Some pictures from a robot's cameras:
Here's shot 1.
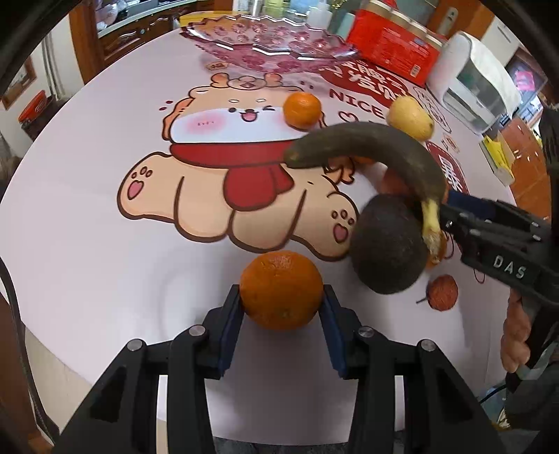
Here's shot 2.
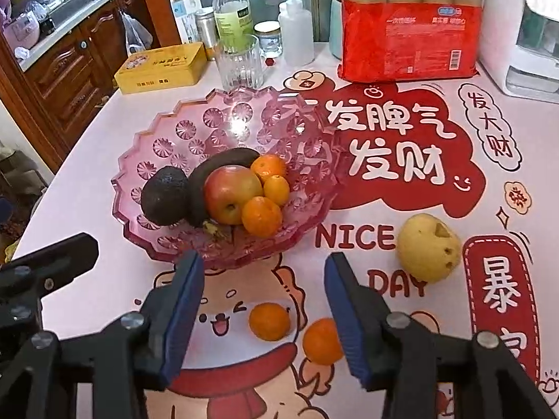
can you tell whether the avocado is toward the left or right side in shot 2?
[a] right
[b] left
[b]
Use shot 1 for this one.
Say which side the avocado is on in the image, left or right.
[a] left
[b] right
[b]
